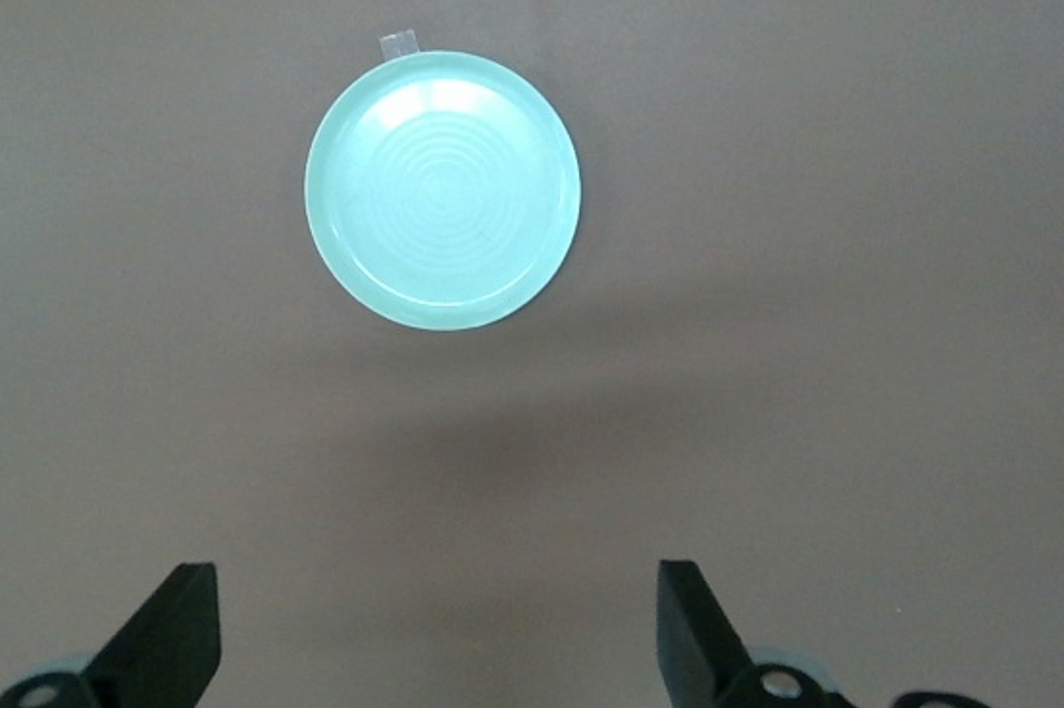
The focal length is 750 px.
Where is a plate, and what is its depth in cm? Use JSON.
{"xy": [443, 183], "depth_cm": 50.4}
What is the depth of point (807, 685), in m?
0.10
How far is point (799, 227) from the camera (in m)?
0.50
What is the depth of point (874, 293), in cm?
50.9
